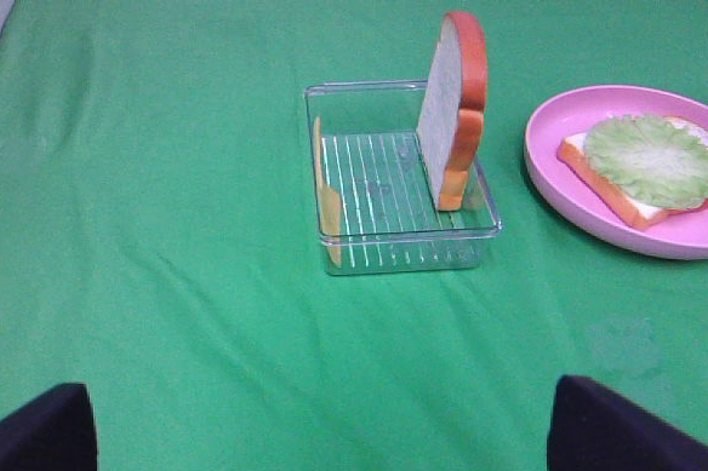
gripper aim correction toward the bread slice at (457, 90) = Right: 0.103 m; up: 0.036 m
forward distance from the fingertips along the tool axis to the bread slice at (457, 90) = 0.346 m
